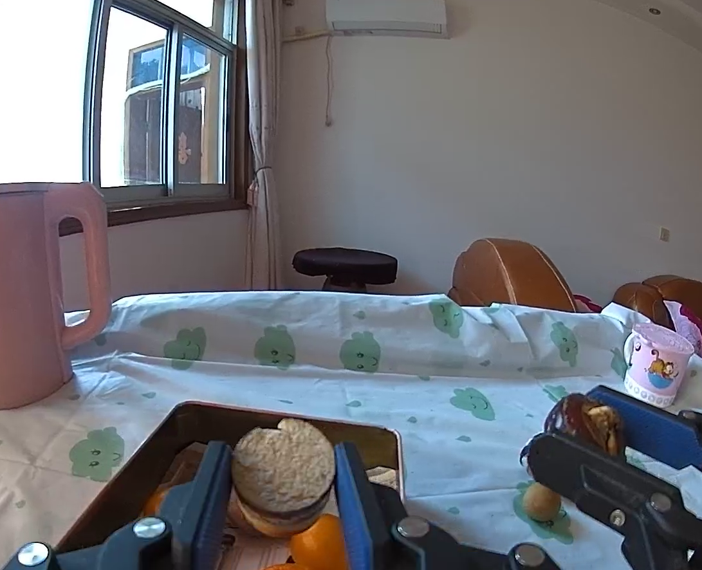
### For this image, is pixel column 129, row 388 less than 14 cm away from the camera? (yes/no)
no

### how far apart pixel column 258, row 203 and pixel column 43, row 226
Estimated: 2116 mm.

